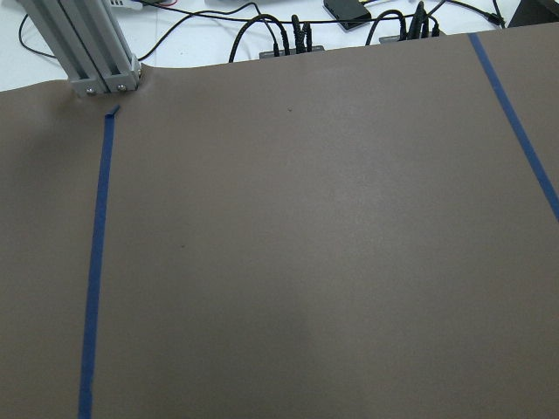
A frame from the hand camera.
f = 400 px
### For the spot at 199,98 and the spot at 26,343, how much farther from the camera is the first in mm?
It's 113 mm farther away.

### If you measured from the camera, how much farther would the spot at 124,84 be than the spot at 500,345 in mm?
Close to 121 mm.

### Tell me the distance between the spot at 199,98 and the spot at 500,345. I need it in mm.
They're about 354 mm apart.

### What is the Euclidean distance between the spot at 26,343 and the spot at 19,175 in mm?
My estimate is 165 mm.

